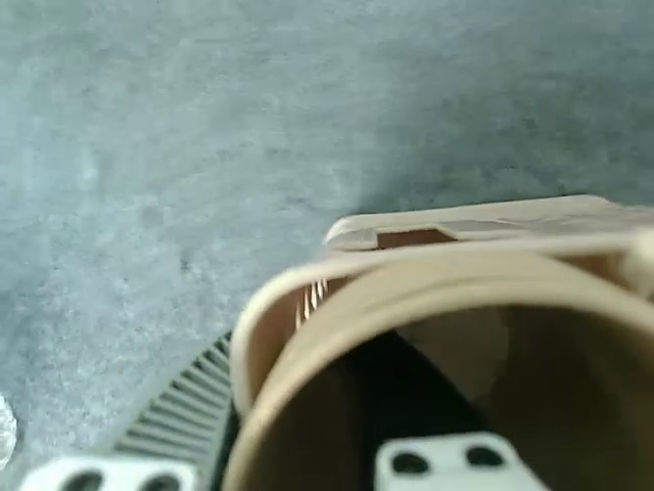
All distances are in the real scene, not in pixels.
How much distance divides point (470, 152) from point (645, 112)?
0.078m

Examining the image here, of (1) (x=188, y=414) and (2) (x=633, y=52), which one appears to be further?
(2) (x=633, y=52)

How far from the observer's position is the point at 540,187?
0.720 ft

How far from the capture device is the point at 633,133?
212 millimetres

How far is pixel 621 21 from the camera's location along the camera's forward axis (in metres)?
0.206

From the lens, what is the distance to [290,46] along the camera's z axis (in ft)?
0.743

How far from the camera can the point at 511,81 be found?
21.6cm

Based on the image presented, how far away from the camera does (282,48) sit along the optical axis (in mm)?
227

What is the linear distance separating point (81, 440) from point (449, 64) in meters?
0.290

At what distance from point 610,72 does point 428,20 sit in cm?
8.5

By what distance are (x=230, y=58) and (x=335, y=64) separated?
0.053m

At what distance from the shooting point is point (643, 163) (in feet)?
0.696

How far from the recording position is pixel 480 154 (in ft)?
0.728

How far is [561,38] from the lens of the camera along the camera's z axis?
210mm

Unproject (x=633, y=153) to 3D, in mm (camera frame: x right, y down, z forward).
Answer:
(142, -42, 213)

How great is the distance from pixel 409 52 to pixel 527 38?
0.175ft

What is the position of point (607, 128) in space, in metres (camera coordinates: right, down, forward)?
(0.131, -0.054, 0.213)

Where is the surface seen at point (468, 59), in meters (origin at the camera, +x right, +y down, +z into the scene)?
(0.068, -0.087, 0.217)
